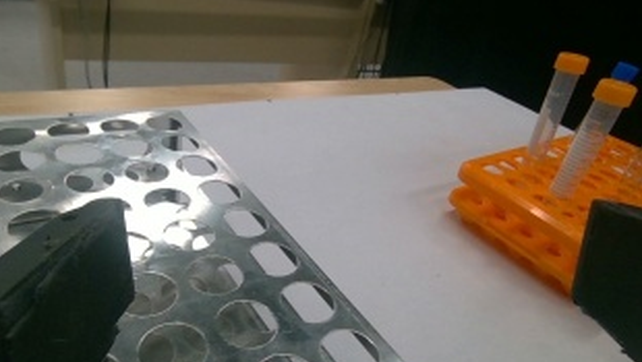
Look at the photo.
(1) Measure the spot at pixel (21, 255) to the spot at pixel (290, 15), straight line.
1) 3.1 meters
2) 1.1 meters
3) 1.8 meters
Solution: 3
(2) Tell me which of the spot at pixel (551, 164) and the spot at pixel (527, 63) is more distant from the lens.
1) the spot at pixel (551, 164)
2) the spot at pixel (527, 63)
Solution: 2
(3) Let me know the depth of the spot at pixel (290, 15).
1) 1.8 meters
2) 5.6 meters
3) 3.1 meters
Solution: 1
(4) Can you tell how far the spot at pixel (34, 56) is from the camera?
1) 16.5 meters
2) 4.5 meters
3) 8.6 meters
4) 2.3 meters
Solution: 4
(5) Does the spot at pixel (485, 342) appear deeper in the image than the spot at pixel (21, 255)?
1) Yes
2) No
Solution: 1
